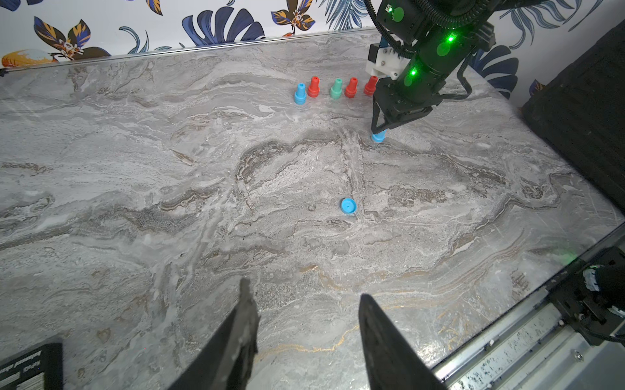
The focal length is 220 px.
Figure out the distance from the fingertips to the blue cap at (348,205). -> 293 millimetres
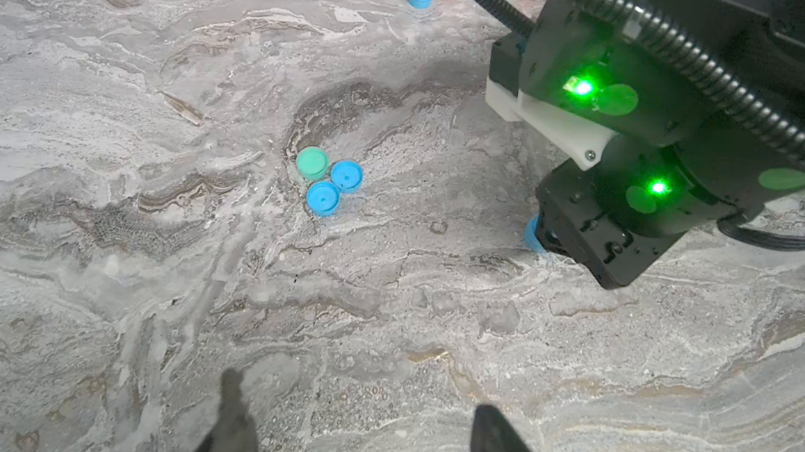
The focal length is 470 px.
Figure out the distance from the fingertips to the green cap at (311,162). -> 303 millimetres
